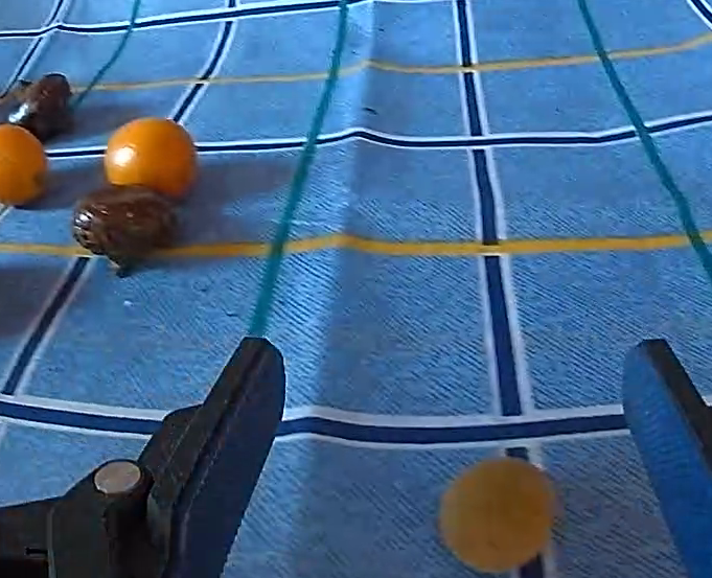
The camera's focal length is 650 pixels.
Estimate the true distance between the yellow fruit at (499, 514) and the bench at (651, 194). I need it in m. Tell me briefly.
The 3D distance between the yellow fruit at (499, 514) and the bench at (651, 194) comes to 0.164 metres.
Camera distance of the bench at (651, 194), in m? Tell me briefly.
The distance between the lens and the bench at (651, 194) is 0.237 metres.
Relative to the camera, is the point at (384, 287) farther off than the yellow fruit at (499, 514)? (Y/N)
Y
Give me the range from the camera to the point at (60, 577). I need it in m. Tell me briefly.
From the lens, the point at (60, 577) is about 0.064 metres away.
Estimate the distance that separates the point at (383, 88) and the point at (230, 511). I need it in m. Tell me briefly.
As the crow flies, the point at (383, 88) to the point at (230, 511) is 0.268 metres.
